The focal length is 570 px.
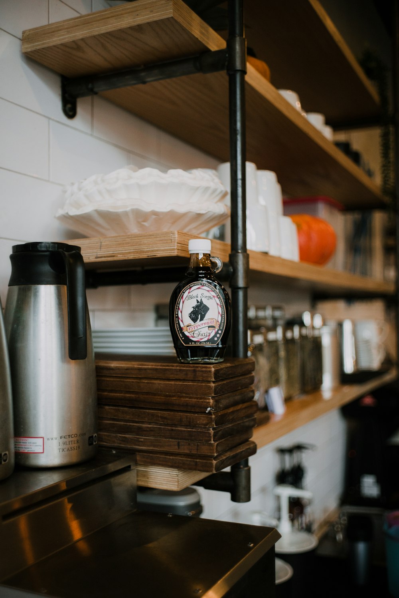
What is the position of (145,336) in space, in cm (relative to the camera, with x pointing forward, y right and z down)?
(106, -10, 7)

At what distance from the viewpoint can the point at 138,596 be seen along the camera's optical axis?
59cm

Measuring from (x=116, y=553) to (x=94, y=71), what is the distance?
2.72 ft

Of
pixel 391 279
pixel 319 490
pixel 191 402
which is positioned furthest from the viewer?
pixel 391 279

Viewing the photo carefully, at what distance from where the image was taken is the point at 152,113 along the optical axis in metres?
1.28

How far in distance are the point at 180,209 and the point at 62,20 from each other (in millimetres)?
483

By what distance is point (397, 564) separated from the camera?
1742 millimetres

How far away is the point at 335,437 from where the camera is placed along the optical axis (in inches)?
109

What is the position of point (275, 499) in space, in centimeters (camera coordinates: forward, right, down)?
(211, 28, 75)

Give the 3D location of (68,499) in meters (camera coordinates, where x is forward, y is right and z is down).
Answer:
(0.70, -0.16, 0.25)

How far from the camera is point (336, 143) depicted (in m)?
2.04

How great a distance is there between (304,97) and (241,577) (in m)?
1.74

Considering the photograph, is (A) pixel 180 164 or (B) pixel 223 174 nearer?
(B) pixel 223 174

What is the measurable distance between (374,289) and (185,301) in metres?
1.58

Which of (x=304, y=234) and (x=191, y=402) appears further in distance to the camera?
(x=304, y=234)

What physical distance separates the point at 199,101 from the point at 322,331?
1.02 meters

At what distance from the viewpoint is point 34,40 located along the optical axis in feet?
3.18

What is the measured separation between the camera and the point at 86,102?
1157 mm

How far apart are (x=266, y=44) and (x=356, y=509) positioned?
6.37 ft

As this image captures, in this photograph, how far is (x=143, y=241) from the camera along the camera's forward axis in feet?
2.78

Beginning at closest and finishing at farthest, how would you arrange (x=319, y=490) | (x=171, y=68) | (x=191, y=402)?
(x=191, y=402)
(x=171, y=68)
(x=319, y=490)

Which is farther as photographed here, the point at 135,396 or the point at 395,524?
the point at 395,524

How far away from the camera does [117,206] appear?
2.88 ft
